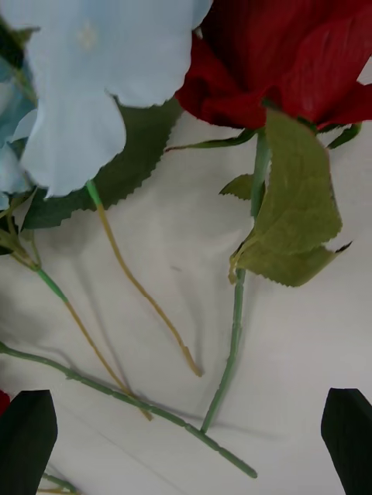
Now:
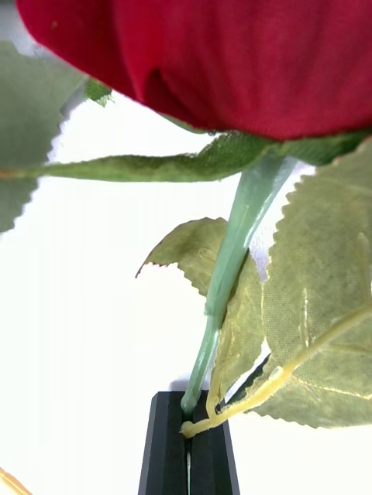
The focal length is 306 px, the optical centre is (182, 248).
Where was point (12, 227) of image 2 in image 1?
[150, 176]
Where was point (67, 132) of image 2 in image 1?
[178, 124]
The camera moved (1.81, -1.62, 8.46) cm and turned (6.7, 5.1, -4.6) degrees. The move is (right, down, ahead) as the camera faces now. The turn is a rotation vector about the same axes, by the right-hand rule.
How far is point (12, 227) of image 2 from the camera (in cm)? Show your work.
Match in image 1: (150, 176)
Lens distortion: small
Without the rotation = (150, 176) rotated by (-6.7, -5.1, 4.6) degrees = (128, 209)
Disparity in x = 128 - 12 = 116 px
Pixels from centre = 128 - 182 = -54 px
Depth = (focal length · move right - pixels from centre · move ahead) / disparity = (306 · 1.81 - (-54) · 8.46) / 116 = (553.86 - (-456.84)) / 116 = 1010.7 / 116 = 8.7 cm
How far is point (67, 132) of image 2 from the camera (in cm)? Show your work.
Match in image 1: (178, 124)
Lens distortion: small
Without the rotation = (178, 124) rotated by (-6.7, -5.1, 4.6) degrees = (160, 163)
Disparity in x = 160 - 67 = 93 px
Pixels from centre = 160 - 182 = -22 px
Depth = (focal length · move right - pixels from centre · move ahead) / disparity = (306 · 1.81 - (-22) · 8.46) / 93 = (553.86 - (-186.12)) / 93 = 739.98 / 93 = 8.0 cm
